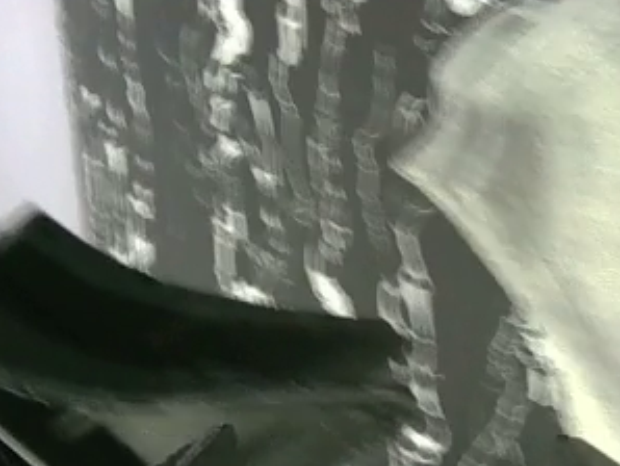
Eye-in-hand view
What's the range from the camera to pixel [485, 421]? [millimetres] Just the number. 300
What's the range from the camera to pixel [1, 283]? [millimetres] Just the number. 234
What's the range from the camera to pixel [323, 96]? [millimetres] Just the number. 354
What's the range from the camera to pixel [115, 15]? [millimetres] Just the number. 517
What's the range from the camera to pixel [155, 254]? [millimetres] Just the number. 537
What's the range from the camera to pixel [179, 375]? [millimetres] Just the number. 217
